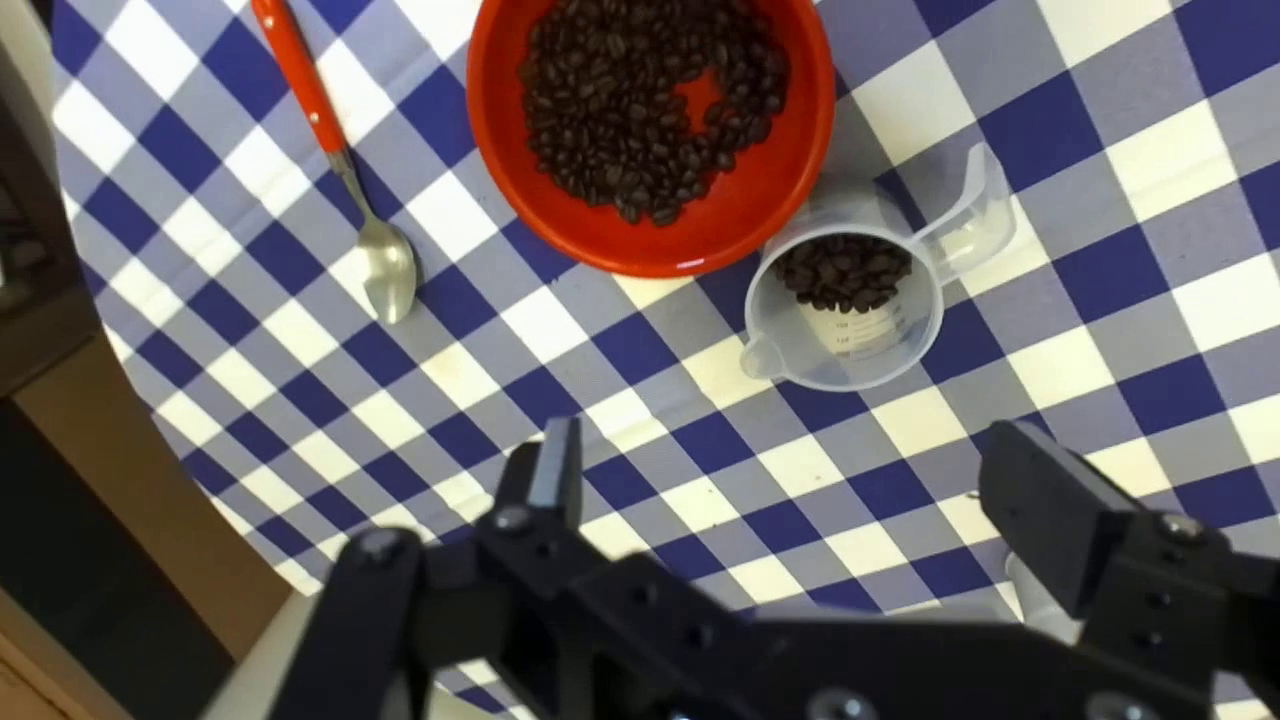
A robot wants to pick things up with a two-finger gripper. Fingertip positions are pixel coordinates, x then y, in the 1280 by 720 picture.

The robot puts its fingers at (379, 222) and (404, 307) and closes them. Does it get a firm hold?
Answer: No

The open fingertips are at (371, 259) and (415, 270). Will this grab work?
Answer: No

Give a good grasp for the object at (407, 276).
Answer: [[348, 251], [438, 278]]

